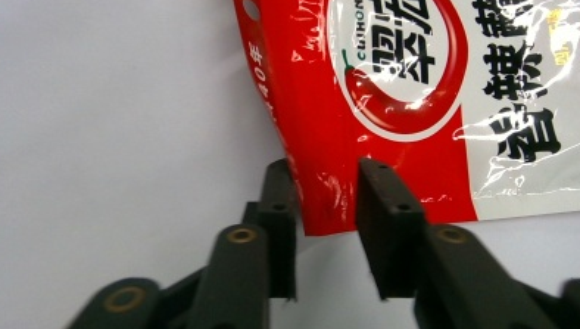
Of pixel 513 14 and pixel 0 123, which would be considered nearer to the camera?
pixel 0 123

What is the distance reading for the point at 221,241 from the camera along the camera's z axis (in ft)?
0.225

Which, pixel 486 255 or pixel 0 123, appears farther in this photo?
pixel 0 123

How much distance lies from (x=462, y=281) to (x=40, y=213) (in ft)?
0.430

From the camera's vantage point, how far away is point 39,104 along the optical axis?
0.118 m

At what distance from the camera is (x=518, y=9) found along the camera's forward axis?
0.143m

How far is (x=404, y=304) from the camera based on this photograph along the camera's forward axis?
0.402ft

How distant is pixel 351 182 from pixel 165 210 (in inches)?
2.68

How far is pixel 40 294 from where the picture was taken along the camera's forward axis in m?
0.108

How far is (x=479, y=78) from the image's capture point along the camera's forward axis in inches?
5.44

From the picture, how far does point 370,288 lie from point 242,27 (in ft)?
0.362

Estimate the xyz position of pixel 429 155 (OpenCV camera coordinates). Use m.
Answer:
(0.058, -0.004, 0.132)

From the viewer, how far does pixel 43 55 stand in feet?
0.399

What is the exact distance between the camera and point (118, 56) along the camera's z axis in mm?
125

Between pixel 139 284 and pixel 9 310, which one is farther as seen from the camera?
pixel 9 310

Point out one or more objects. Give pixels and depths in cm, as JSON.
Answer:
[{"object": "bag", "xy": [423, 84], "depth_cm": 13.4}]

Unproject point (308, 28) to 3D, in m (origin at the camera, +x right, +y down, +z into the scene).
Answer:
(0.007, -0.053, 0.126)

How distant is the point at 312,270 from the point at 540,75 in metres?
0.130
